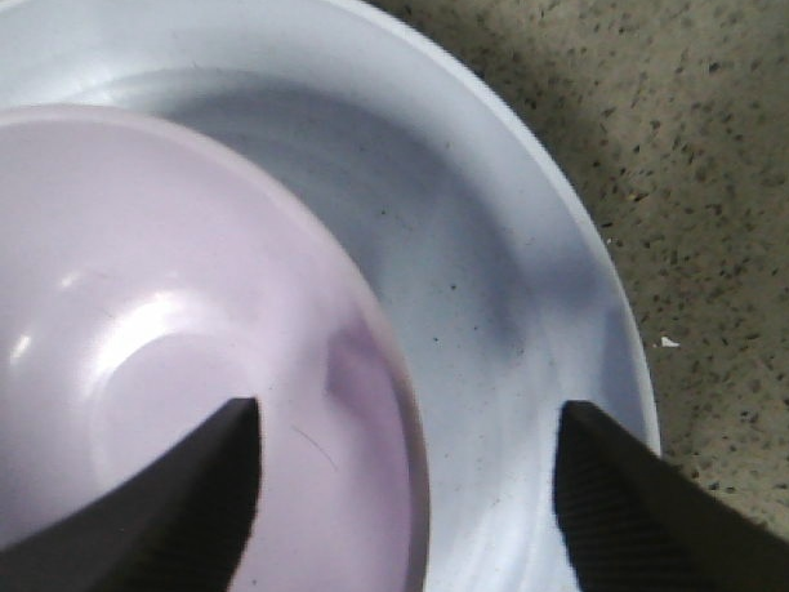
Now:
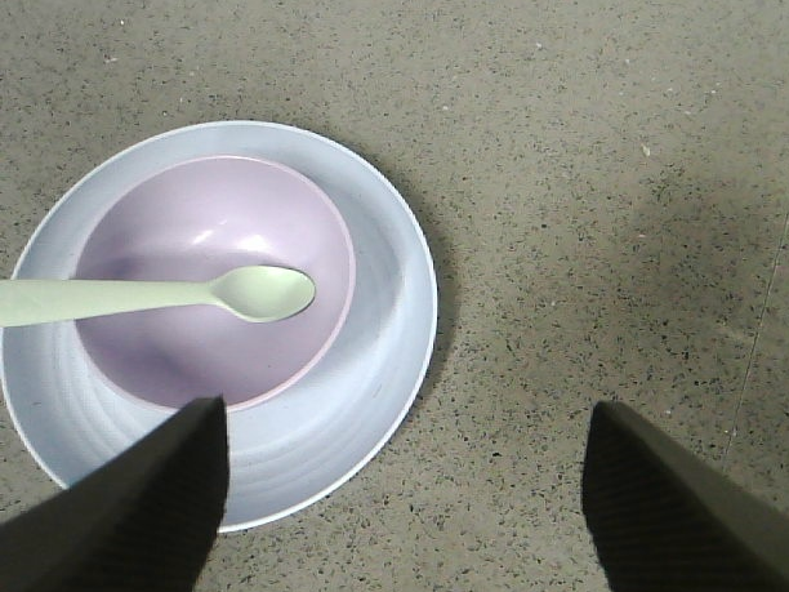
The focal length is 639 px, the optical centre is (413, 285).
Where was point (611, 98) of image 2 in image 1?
out of view
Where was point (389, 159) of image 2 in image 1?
[521, 31]
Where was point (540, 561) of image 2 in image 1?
out of view
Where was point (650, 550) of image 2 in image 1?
on the gripper
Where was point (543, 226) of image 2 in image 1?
out of view
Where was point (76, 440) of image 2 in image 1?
out of view
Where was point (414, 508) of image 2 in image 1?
out of view
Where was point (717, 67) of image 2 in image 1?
out of view
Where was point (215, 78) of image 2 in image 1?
out of view
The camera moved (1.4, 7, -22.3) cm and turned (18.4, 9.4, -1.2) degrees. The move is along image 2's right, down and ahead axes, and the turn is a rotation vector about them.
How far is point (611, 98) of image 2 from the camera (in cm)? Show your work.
Same point in image 1: out of view, so can't triangulate
Depth ~ 41.6 cm
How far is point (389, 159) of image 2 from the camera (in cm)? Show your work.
Same point in image 1: (521, 31)
Lens distortion: small
Without the rotation = (521, 31) rotated by (-18.4, -9.4, 1.2) degrees = (413, 252)
Disparity in y = 252 - 159 = 93 px
Pixels from centre = 252 - 285 = -33 px
Depth = (focal length * move down - pixels from centre * move ahead) / disparity = (639 * 7 - (-33) * (-22.3)) / 93 = (4473 - 735.9) / 93 = 3737.1 / 93 = 40.2 cm
